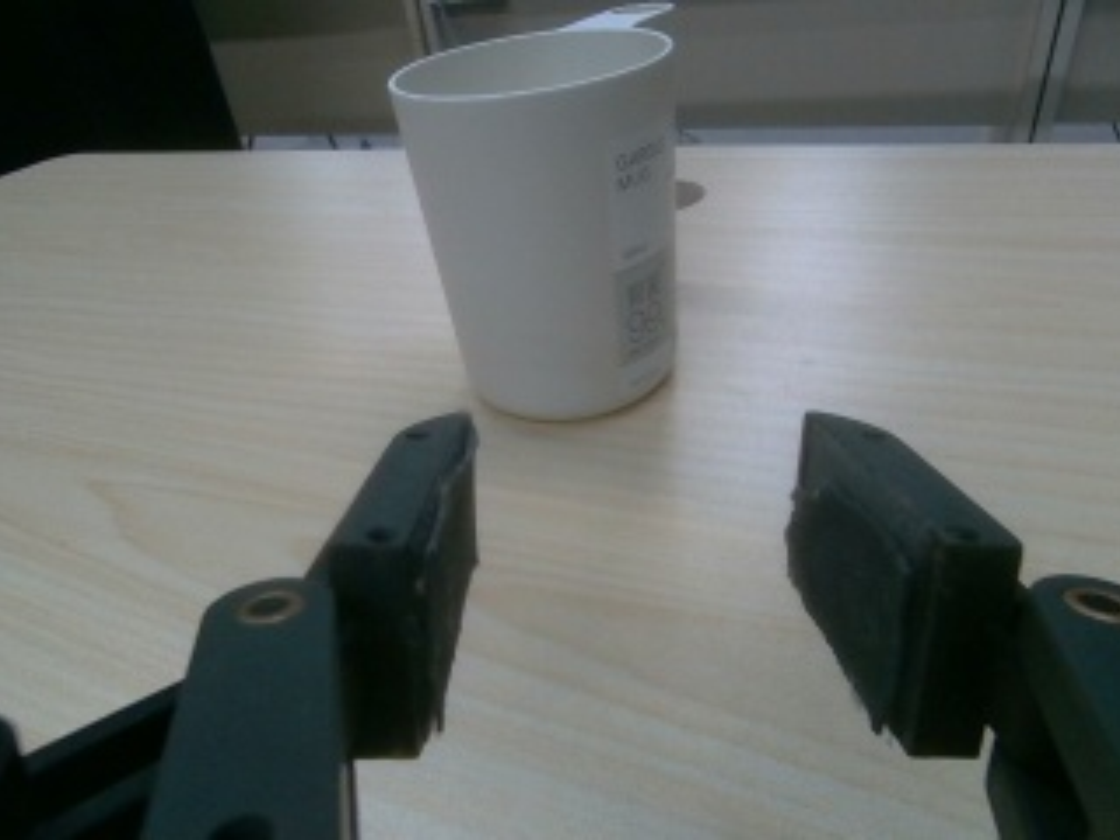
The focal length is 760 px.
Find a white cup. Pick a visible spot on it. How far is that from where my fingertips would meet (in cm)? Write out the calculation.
Where the fingertips would meet: at (626, 465), depth ≈ 11.2 cm
White cup: at (533, 113), depth ≈ 17.8 cm
Forward = object depth - fingertip depth = 17.8 - 11.2 = 6.6 cm
Right of the fingertips ≈ -1.6 cm
Down from the fingertips ≈ -7.8 cm
Straight-line distance = √(forward² + right² + down²) = √(6.6² + (-1.6)² + (-7.8)²) = 10.3 cm
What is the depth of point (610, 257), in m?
0.203
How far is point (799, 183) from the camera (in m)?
0.371
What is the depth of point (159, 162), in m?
0.499
